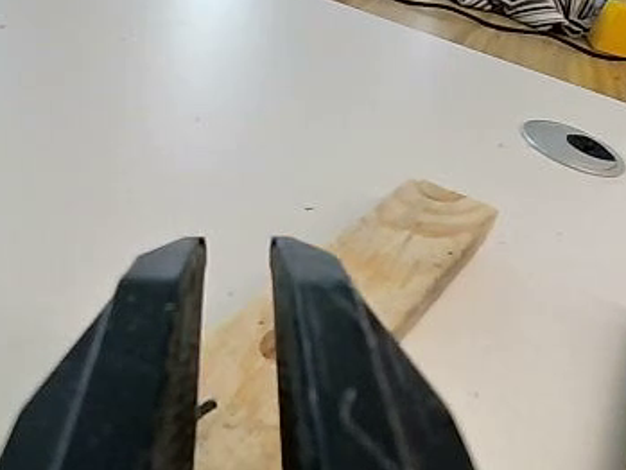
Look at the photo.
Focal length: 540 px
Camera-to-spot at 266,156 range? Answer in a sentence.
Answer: The spot at 266,156 has a depth from the camera of 24.2 centimeters.
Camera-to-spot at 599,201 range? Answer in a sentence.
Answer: The spot at 599,201 has a depth from the camera of 29.9 centimeters.
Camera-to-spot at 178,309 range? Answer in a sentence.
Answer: The spot at 178,309 has a depth from the camera of 7.1 centimeters.
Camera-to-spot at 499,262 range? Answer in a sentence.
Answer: The spot at 499,262 has a depth from the camera of 23.0 centimeters.
